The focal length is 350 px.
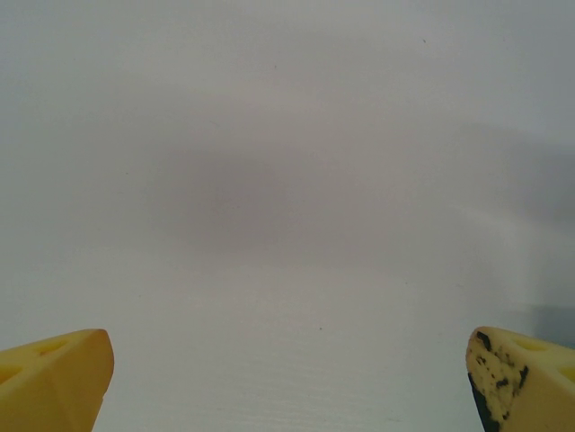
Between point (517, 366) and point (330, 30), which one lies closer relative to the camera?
point (517, 366)

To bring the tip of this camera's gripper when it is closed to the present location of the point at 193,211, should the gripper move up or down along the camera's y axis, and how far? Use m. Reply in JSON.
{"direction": "up", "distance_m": 0.037}

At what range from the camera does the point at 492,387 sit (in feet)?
0.28

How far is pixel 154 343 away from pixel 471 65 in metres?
0.32

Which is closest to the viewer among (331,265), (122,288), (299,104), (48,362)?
(48,362)

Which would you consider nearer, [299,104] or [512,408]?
[512,408]

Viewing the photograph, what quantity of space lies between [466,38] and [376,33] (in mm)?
84

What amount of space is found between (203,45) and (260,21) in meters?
0.05

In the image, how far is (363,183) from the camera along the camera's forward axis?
0.817 ft

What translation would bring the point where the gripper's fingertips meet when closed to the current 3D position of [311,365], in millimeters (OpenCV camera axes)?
(14, 55, 117)

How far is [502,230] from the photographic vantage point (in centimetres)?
25.6

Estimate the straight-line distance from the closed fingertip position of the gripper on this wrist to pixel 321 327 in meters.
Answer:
0.13

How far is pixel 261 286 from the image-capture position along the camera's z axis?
0.716 ft

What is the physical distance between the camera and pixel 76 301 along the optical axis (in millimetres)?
200

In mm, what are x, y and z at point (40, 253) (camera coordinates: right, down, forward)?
(-142, 22, 204)

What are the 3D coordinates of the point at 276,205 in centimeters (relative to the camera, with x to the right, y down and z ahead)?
(-0.5, -0.7, 23.4)

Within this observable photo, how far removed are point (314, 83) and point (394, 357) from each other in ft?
0.66

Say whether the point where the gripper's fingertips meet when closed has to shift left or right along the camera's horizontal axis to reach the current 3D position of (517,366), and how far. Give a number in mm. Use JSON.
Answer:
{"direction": "right", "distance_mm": 48}

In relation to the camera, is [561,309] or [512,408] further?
[561,309]

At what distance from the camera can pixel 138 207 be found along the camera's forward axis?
0.721ft

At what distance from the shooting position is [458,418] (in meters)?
0.21

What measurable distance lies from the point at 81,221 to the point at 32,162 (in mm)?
50

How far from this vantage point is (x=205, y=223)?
0.733ft

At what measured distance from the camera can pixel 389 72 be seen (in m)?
0.28

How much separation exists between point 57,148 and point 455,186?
0.27m

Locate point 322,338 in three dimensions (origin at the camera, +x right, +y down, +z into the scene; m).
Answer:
(0.024, 0.075, 0.215)

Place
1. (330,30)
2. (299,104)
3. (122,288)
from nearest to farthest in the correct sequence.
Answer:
(122,288)
(299,104)
(330,30)
